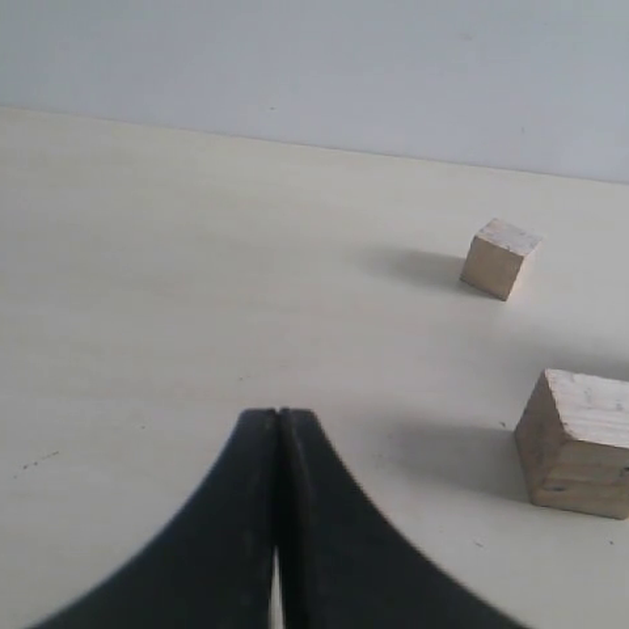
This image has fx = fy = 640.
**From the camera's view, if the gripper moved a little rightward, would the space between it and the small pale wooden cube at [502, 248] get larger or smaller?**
Smaller

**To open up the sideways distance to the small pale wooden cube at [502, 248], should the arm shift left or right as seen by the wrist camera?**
Left

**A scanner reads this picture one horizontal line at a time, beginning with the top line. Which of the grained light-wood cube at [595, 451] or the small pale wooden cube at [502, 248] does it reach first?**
The small pale wooden cube

